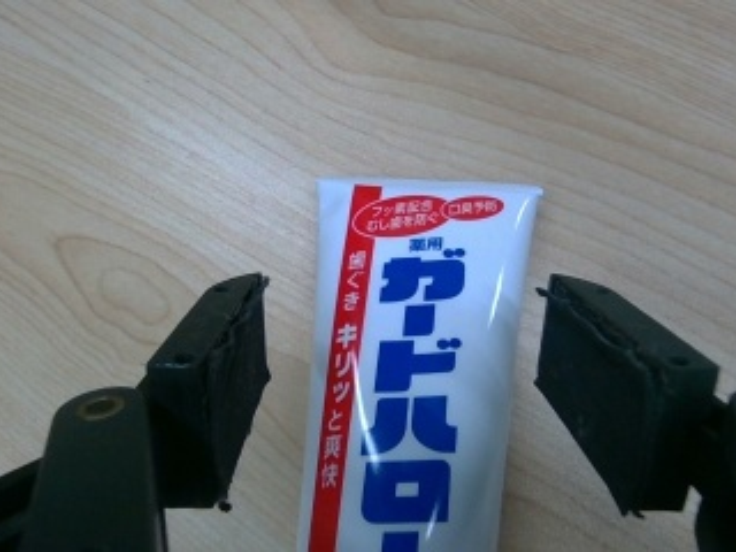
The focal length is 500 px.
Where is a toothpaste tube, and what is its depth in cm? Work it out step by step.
Pixel: (424, 242)
Opposite edges: (313, 362), (511, 373)
Span in the image = √((511 − 313)² + (373 − 362)²) = 198 px
True span ≈ 4.6 cm
Distance = focal length × true span ÷ span in the image = 500 × 4.6 ÷ 198 = 11.6 cm
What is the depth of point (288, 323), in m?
0.142
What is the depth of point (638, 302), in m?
0.135
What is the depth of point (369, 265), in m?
0.124
